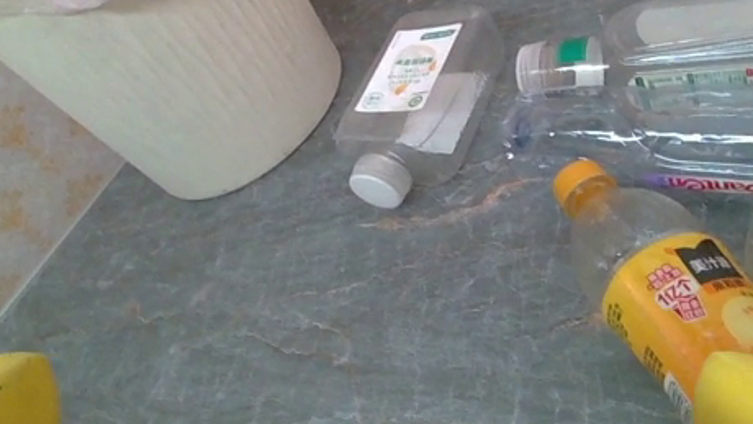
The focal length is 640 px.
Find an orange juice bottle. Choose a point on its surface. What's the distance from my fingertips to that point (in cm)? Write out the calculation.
Where the fingertips would meet: pixel (375, 382), depth ≈ 9.3 cm
Orange juice bottle: pixel (670, 287), depth ≈ 26.4 cm
Forward = object depth − fingertip depth = 26.4 − 9.3 = 17.1 cm
Right of the fingertips ≈ 12.3 cm
Down from the fingertips ≈ 2.5 cm
Total distance = √(forward² + right² + down²) = √(17.1² + 12.3² + 2.5²) = 21.2 cm
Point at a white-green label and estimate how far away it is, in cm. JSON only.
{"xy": [732, 74], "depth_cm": 34.2}
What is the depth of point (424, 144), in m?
0.422
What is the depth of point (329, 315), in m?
0.422
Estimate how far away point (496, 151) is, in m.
0.450
